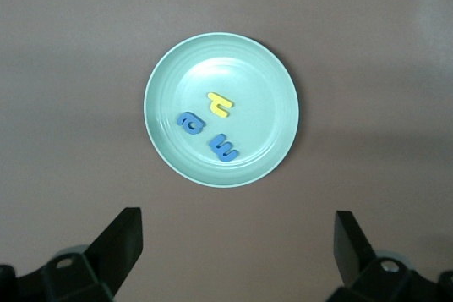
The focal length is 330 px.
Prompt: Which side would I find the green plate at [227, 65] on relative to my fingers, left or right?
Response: left

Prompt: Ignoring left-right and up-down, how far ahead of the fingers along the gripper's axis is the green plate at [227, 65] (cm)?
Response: 27 cm

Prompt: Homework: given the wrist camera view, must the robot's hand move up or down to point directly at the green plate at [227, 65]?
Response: up

